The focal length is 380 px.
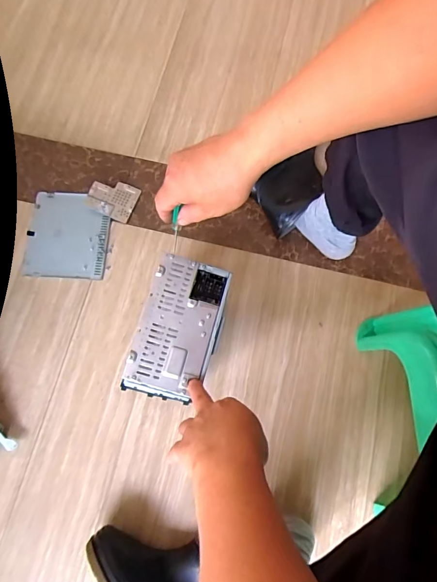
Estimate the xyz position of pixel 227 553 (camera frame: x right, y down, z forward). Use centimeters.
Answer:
(0.5, 16.1, 23.2)

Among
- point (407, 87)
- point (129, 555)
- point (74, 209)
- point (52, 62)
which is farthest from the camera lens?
point (52, 62)

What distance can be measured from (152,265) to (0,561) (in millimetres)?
542

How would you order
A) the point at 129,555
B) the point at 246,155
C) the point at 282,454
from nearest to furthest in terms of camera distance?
1. the point at 246,155
2. the point at 129,555
3. the point at 282,454

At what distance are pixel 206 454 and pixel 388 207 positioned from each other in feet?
1.087

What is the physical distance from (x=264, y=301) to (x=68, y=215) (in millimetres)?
424

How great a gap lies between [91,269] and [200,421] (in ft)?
1.473

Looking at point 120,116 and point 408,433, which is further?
point 120,116

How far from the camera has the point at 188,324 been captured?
50.7 centimetres

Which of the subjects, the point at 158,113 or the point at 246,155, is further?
the point at 158,113

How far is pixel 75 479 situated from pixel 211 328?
367 millimetres

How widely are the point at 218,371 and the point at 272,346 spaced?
4.26 inches

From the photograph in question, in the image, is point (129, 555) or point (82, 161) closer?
point (129, 555)

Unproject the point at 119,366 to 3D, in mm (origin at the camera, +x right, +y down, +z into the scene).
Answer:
(-178, 137, 685)

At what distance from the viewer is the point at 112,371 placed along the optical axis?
0.683m

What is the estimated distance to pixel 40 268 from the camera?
0.728 m

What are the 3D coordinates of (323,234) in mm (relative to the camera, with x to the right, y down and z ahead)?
(186, -101, 670)

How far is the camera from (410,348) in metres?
0.522

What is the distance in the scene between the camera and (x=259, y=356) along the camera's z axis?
691 mm

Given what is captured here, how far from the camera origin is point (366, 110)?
0.285 m

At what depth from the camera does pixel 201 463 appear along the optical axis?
30.2 centimetres

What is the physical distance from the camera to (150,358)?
48.7 centimetres

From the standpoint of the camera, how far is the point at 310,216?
67.2cm
